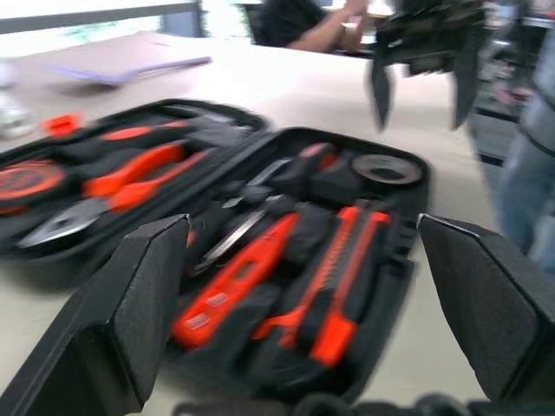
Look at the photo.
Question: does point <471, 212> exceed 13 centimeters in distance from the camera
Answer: yes

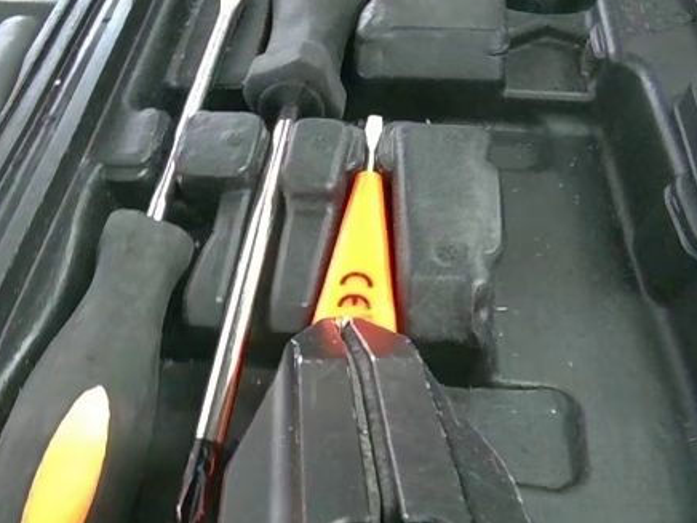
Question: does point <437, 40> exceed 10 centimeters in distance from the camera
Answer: yes

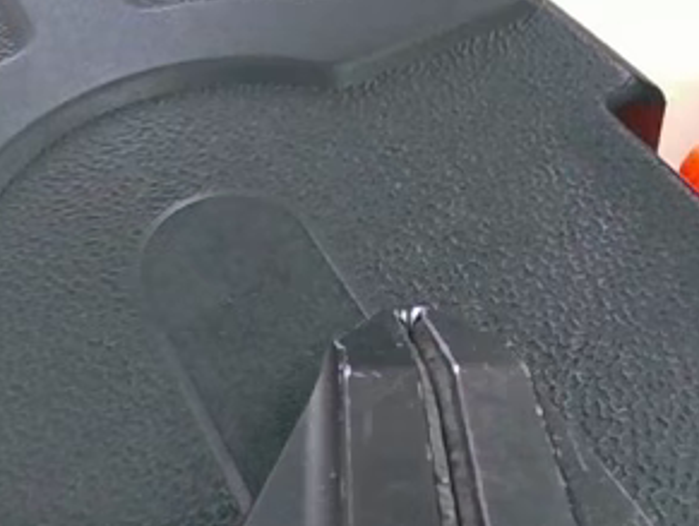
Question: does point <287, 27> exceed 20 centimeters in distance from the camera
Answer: no

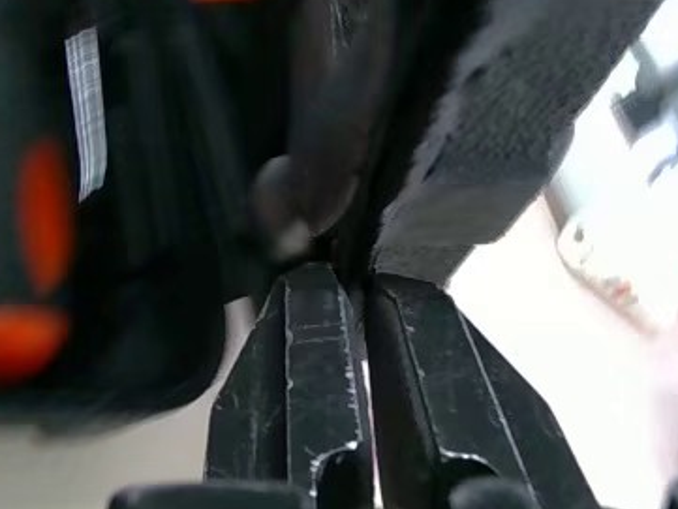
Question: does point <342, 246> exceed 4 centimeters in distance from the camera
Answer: yes

